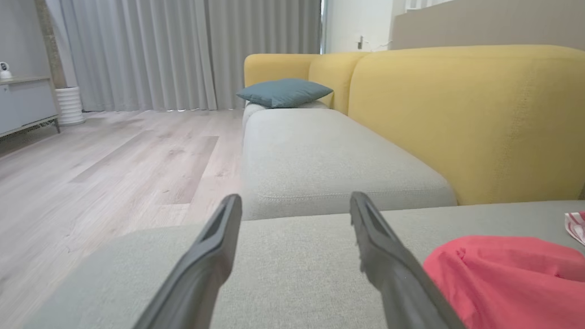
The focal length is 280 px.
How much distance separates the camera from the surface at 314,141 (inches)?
37.3 in

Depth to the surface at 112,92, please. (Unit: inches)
136.5 in

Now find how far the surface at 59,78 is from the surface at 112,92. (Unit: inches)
29.1 in

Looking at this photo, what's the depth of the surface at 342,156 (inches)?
31.8 in

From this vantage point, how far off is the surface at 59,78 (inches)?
107.6 in

